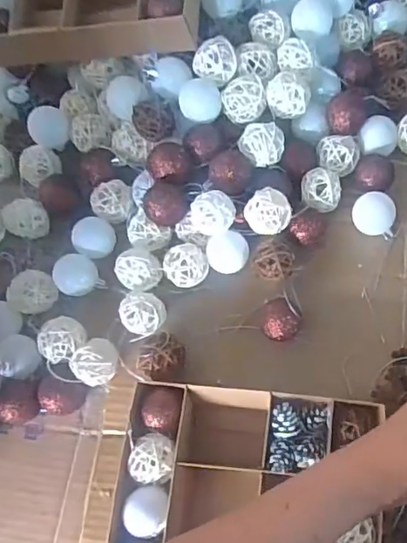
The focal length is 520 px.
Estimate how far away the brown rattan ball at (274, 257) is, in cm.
46.9
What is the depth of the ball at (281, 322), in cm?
45.2
